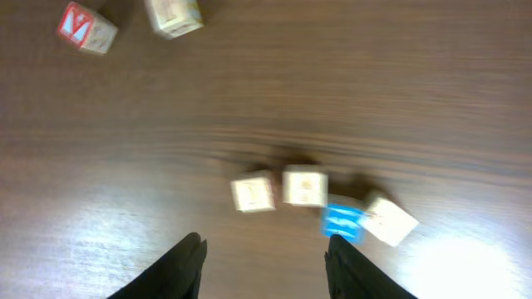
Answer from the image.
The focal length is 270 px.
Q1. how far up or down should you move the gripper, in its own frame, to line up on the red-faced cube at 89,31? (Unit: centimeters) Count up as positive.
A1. 6.7

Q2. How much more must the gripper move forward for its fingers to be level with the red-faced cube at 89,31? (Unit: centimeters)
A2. 17.9

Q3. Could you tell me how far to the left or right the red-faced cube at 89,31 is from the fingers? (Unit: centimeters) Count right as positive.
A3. -15.2

